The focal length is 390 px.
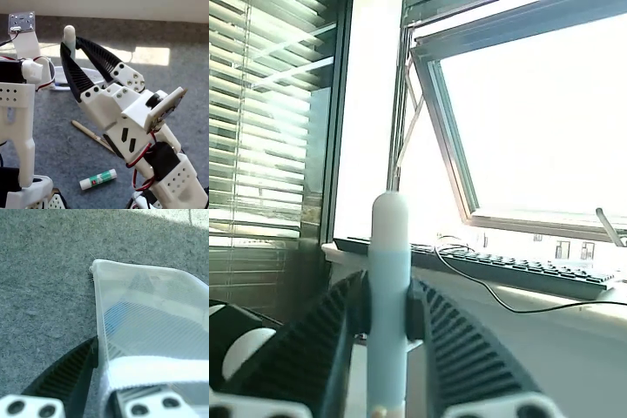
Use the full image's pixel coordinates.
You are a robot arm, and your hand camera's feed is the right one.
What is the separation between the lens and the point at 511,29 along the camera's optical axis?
2.557ft

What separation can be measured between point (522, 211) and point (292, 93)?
621 mm

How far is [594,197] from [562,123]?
182 mm

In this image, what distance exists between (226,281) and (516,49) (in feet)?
2.416

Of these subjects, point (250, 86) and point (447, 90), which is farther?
point (447, 90)

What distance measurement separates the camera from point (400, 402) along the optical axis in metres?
0.128

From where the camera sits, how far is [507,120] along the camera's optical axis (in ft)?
3.064

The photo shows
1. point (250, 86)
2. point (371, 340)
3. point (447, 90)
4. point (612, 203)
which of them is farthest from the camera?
point (447, 90)

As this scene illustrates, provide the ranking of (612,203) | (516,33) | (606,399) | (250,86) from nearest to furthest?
1. (606,399)
2. (250,86)
3. (516,33)
4. (612,203)

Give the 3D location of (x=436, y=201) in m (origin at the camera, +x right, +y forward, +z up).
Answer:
(0.051, 1.073, 0.020)

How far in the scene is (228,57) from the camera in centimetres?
66.6

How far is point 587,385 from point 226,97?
0.690 metres

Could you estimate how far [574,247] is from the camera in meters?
0.918

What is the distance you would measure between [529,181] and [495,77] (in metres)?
0.261

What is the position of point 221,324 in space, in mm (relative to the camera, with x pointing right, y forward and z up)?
(-81, 160, -47)

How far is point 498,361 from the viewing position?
0.292 feet

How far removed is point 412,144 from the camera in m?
0.979

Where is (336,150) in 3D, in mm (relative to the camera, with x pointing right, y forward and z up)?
(-168, 806, 119)

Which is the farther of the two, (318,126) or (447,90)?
(447,90)

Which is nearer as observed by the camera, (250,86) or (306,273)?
(250,86)

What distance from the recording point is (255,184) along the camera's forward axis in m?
0.721

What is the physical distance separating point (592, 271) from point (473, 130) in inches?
23.28

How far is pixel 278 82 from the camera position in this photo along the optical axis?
73.6 cm
